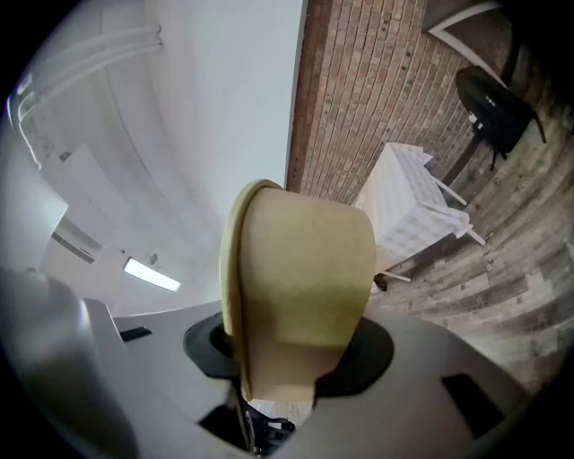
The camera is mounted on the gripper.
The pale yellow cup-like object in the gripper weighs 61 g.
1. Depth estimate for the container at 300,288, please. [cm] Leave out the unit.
6
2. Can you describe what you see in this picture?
Your gripper is holding a pale yellow cup-like object in a room with a brick-patterned wall, wood-look flooring, a cloth-covered table and a black bag.
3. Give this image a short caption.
Gripper holding a pale yellow cup
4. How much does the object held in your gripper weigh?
61 g
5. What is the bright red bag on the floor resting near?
The bag on the floor is black, not red, and it lies near the brick-patterned wall.
